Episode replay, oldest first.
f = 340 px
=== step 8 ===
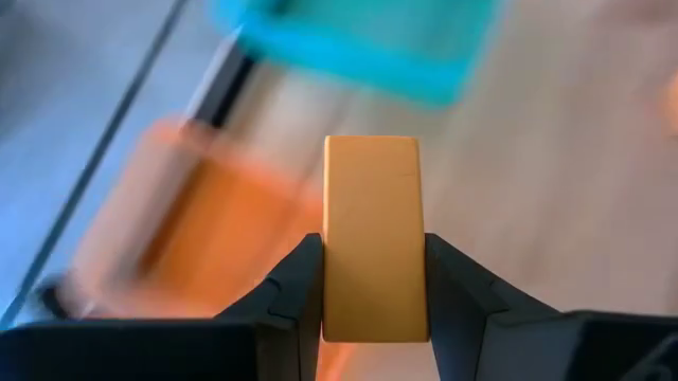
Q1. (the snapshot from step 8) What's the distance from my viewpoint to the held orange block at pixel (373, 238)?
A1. 9.2cm

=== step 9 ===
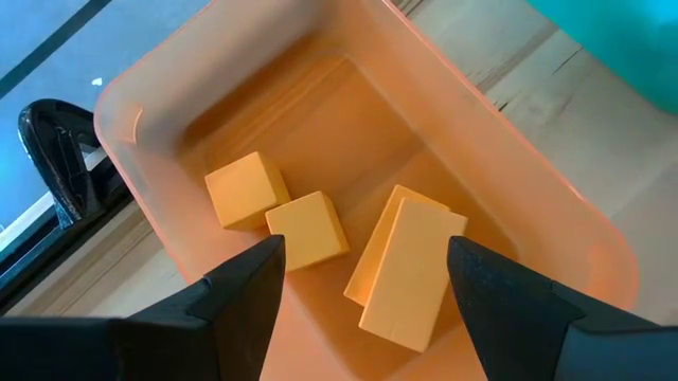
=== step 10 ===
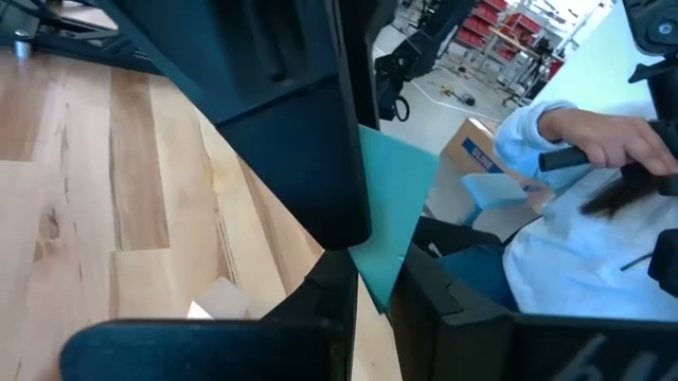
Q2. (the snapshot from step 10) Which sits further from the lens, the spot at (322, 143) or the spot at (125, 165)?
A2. the spot at (125, 165)

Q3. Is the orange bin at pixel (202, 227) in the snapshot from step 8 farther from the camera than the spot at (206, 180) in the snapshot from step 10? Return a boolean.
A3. false

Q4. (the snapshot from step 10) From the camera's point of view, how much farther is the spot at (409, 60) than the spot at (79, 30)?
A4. 21.6cm

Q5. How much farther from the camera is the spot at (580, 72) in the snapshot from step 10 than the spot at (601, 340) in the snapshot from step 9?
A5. 230.7cm

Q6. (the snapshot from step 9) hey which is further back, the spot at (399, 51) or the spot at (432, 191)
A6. the spot at (432, 191)

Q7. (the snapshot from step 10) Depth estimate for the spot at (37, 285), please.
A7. 22.8cm

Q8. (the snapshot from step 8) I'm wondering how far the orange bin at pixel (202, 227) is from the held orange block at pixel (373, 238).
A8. 22.1cm

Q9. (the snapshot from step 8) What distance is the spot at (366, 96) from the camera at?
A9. 26.2cm

